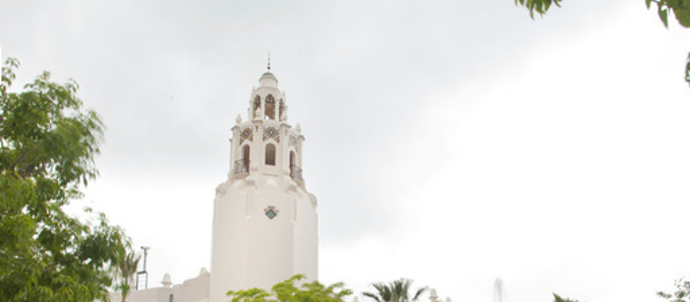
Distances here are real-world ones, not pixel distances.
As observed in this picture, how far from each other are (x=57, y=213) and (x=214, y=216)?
29962 millimetres

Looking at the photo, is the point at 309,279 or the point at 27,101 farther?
the point at 309,279

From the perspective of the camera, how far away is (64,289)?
11860 mm

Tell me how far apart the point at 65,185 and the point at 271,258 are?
2777cm

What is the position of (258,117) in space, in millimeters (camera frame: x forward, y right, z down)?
(44936, -4839, -1837)

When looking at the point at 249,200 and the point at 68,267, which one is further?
the point at 249,200

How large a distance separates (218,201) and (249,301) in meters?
14.2

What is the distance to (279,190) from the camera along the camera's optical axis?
42638 mm

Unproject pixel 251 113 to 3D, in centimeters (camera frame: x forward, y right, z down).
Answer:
(4588, -532, -211)

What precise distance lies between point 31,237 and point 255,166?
101 ft

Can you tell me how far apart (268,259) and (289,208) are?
3108 mm

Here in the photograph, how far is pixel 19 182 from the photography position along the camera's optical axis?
10.8 meters

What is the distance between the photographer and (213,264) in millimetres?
41506

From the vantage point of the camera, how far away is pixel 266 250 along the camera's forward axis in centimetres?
4099

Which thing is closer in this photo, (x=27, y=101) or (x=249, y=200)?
(x=27, y=101)

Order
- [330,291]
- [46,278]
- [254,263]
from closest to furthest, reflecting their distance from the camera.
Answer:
[46,278]
[330,291]
[254,263]

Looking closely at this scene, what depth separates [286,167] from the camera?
4358 centimetres

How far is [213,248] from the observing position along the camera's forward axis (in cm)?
4195

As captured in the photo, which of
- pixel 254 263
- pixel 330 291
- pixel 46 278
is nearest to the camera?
pixel 46 278

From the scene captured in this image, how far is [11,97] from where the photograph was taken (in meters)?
12.6

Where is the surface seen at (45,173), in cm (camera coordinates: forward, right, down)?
(1318, -489, 36)

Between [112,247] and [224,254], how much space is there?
27.9 m

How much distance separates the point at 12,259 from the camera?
11.6 meters
